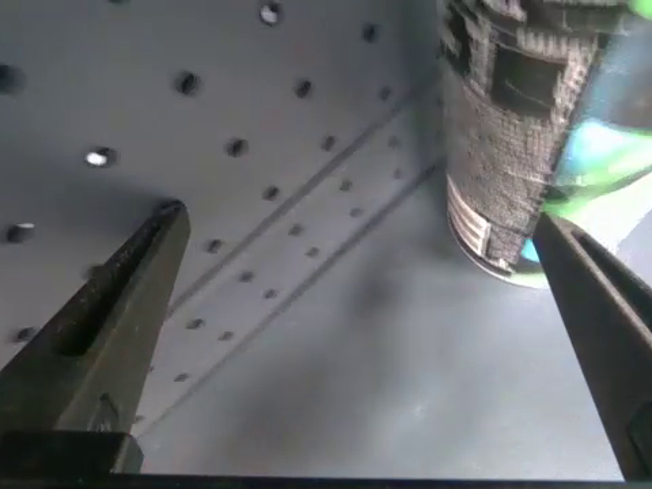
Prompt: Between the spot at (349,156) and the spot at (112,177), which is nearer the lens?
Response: spot at (112,177)

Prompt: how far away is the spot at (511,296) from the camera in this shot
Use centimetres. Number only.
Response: 17.4

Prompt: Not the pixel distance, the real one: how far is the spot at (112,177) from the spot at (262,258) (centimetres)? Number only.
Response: 6.5

